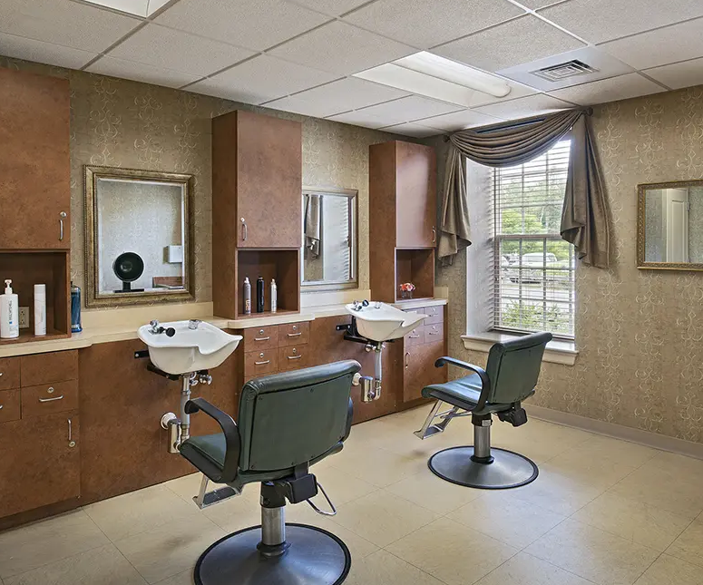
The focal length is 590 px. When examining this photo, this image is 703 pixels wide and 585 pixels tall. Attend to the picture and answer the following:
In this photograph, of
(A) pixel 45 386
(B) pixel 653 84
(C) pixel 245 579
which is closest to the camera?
(C) pixel 245 579

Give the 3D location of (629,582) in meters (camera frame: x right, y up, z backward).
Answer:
(1.21, -1.27, -2.58)

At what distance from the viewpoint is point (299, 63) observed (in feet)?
11.2

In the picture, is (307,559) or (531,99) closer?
(307,559)

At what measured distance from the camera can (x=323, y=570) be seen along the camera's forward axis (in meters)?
2.67

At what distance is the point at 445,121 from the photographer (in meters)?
4.92

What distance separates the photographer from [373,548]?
290 centimetres

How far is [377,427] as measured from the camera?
4814mm

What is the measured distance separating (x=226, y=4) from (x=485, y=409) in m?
2.59

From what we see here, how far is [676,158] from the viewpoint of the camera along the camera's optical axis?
13.5ft

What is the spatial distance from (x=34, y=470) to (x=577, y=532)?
9.31 ft

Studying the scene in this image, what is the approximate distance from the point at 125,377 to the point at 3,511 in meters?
0.89

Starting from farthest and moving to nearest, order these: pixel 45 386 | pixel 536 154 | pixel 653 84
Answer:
pixel 536 154 > pixel 653 84 > pixel 45 386

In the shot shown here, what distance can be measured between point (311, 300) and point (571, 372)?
218cm

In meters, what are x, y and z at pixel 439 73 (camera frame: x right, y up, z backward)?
(0.59, 1.45, -3.96)

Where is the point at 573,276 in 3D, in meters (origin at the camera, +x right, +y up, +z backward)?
(1.83, 0.13, -4.89)

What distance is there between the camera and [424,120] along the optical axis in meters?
4.90

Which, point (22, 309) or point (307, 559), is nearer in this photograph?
point (307, 559)

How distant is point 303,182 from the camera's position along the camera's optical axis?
4.78 meters

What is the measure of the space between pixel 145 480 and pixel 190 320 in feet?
3.32

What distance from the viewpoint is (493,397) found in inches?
140

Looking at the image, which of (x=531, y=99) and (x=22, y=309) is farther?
(x=531, y=99)

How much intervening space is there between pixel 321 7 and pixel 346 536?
253 centimetres
